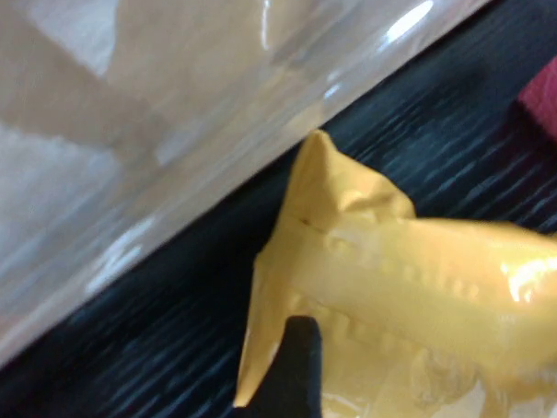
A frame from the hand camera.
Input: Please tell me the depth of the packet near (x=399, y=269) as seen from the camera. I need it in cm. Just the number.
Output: 13.6
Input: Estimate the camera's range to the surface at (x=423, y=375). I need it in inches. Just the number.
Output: 5.1
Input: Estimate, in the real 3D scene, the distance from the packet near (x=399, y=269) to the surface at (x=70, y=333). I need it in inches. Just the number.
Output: 3.8
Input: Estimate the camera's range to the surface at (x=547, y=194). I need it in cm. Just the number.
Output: 15.9
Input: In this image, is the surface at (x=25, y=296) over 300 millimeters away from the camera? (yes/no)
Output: No.
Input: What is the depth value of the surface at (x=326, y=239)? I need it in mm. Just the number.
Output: 136
